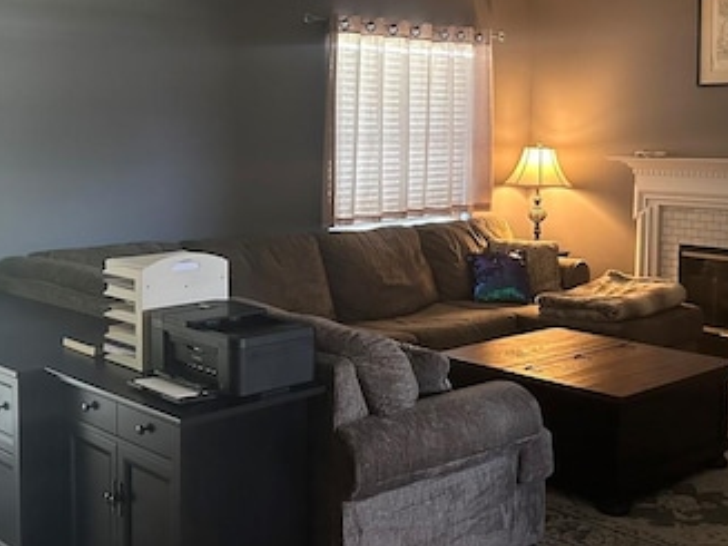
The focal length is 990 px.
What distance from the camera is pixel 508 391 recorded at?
3.35 meters

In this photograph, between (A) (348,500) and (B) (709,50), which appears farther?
(B) (709,50)

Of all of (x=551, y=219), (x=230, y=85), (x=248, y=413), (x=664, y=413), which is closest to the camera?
(x=248, y=413)

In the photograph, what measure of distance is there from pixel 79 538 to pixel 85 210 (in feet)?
6.77

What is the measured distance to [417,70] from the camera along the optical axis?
6213 millimetres

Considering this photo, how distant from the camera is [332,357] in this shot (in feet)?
9.48

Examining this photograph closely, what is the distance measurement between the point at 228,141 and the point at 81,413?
260cm

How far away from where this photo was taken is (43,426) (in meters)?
2.99

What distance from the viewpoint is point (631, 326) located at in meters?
5.36

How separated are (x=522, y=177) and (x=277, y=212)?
205 cm

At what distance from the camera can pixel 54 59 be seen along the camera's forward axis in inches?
177

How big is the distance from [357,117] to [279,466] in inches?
136

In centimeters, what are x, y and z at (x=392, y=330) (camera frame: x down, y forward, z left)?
(30, 520, -15)

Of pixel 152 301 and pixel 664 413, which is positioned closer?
pixel 152 301

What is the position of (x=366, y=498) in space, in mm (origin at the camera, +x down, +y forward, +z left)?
(637, 2868, -5)

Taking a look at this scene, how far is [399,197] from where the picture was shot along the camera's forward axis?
6.23 meters

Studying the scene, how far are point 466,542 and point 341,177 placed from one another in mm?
3071

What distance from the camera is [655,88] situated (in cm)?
643

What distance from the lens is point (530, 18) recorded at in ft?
23.0

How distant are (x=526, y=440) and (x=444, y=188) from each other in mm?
3339

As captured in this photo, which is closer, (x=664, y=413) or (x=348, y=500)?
(x=348, y=500)

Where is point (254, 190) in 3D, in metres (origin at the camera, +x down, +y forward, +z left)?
(-0.46, 5.46, 0.60)

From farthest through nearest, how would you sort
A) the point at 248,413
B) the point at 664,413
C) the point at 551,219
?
the point at 551,219 → the point at 664,413 → the point at 248,413
